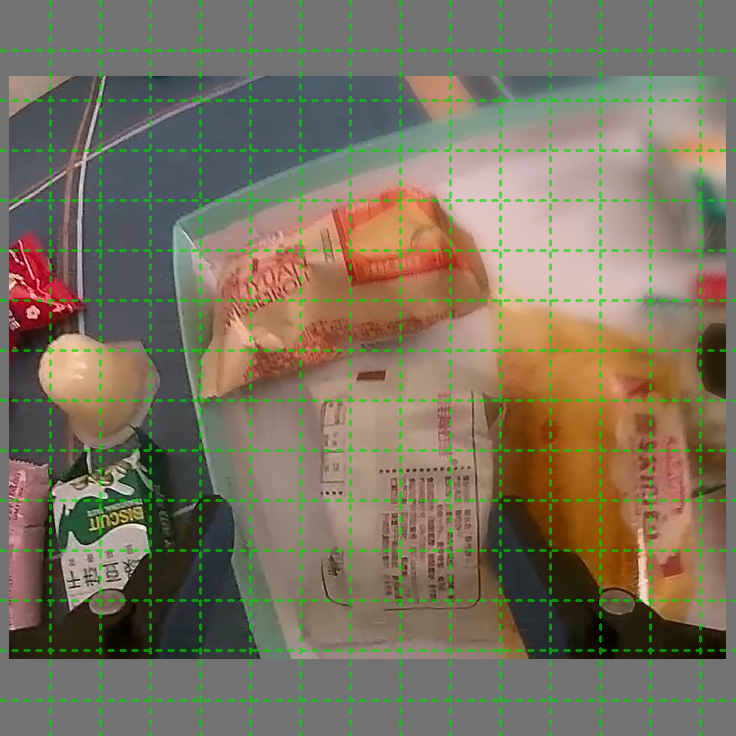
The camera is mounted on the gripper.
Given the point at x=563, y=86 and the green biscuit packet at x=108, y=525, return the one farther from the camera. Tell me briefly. the point at x=563, y=86
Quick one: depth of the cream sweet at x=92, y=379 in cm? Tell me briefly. 16.4 cm, roughly.
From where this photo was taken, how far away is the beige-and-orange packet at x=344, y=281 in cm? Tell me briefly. The depth is 14.7 cm.
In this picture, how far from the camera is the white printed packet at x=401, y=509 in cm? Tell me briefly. Its depth is about 13.7 cm.
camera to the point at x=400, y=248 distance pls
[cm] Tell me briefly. It's 14.4 cm away.
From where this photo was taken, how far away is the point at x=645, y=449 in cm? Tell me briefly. It's about 10.4 cm away.
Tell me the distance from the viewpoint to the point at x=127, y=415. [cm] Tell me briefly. 18.1 cm, roughly.
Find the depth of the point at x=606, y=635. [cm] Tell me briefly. I'd say 6.7 cm.
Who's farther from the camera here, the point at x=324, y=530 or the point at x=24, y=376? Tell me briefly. It's the point at x=24, y=376.
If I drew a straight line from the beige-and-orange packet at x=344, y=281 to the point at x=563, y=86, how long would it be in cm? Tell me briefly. ~17.9 cm
